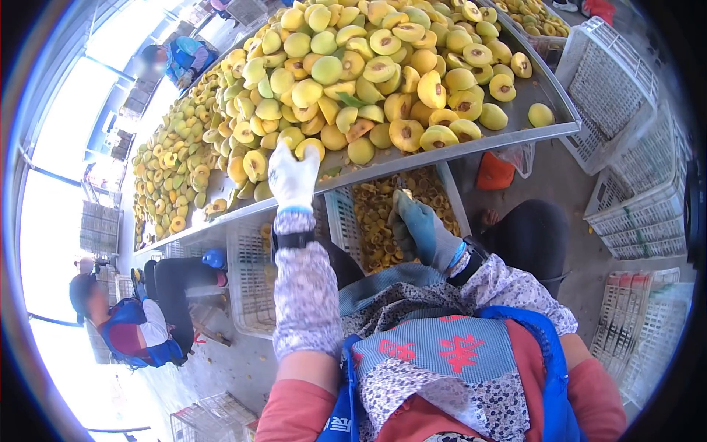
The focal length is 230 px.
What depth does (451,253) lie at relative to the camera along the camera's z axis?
300 mm

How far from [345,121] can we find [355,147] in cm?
6.2

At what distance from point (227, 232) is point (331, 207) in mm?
459

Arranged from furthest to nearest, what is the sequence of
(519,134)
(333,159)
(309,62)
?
(333,159), (309,62), (519,134)

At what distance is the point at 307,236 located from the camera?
35.2 centimetres

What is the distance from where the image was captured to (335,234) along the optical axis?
1.966 feet

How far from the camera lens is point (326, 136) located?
1.554ft

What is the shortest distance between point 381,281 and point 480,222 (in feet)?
1.402

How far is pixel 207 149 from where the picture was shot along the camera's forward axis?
70.5 cm

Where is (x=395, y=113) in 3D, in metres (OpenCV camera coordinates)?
(0.075, -0.193, 0.409)

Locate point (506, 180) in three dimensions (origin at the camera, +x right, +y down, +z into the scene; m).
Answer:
(0.442, -0.093, 0.561)

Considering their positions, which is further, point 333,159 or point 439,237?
point 333,159

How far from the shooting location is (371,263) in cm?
66.2

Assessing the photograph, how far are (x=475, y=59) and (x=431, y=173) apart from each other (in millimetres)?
360

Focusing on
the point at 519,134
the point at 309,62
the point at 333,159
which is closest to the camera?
the point at 519,134

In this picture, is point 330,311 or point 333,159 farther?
point 333,159

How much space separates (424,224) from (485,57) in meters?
0.381

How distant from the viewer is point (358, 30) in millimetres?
356

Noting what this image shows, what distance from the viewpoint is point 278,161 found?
37.1 cm

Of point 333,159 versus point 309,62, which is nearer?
point 309,62

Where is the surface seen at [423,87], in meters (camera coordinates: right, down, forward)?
(0.119, -0.224, 0.351)

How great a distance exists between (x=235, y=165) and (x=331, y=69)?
330 mm

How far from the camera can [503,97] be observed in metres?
0.351
